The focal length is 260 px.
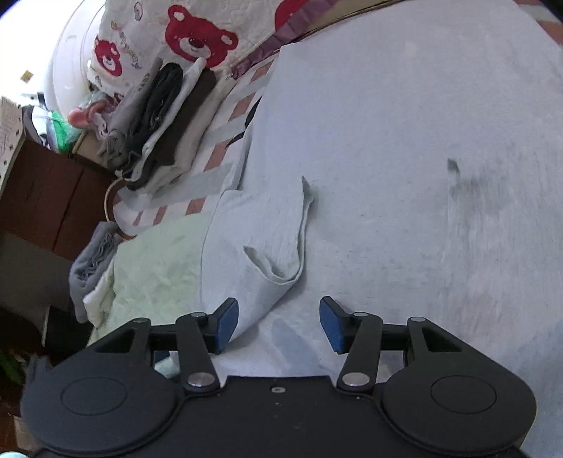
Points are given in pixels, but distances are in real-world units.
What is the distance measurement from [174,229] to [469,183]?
0.412 m

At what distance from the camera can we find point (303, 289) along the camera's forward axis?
20.6cm

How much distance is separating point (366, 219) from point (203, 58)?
27.00 inches

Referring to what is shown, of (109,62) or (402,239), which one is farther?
(109,62)

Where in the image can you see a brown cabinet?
[46,197]

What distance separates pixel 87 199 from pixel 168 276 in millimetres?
722

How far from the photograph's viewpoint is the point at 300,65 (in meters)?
0.387

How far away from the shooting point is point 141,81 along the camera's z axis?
0.471 metres

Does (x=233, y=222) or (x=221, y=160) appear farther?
(x=221, y=160)

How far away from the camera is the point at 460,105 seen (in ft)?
0.525

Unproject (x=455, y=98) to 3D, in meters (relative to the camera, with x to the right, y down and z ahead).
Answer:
(0.157, -0.129, 0.165)

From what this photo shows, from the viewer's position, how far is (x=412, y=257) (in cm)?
15.9

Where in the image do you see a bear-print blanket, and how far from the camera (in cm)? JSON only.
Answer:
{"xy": [197, 38], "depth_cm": 55.2}

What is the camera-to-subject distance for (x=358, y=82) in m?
0.266

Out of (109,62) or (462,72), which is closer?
(462,72)

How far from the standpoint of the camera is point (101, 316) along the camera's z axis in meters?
0.634

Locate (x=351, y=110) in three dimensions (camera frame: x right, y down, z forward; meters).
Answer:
(0.081, -0.148, 0.255)

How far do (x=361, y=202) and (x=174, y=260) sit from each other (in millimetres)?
297

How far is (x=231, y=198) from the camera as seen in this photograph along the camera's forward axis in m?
0.311

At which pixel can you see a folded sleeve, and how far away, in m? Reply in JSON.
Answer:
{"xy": [281, 240], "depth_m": 0.228}
